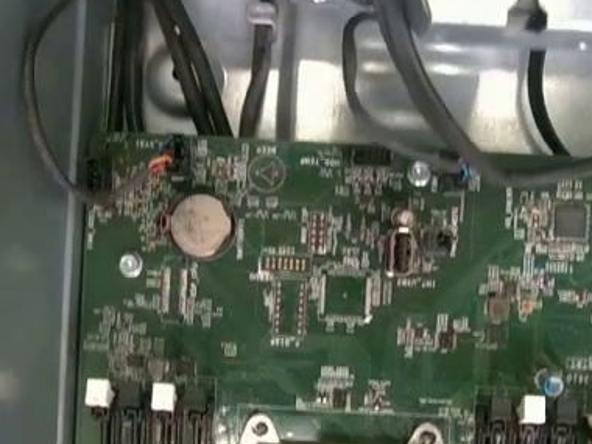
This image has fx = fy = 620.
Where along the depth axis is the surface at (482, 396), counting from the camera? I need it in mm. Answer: around 200 mm
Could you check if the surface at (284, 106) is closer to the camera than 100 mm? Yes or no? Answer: no
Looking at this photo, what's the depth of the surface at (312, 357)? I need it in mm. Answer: around 204 mm
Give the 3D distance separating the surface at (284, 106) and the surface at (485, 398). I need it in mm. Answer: around 123 mm
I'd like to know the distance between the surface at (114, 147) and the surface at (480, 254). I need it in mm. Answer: around 127 mm
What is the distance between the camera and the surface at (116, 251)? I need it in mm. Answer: around 209 mm
